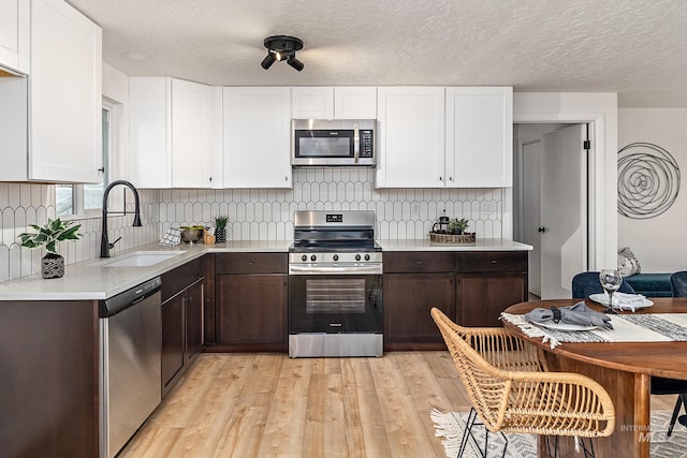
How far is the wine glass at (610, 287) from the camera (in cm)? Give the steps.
Opposite edges: (610, 269), (610, 313)
Actual size ≈ 19.1 cm
Size in pixels = 313 - 269 = 44 px
Focal length ≈ 480 px
Distance from the camera = focal length * actual size / size in pixels = 480 * 19.1 / 44 = 208.4 cm
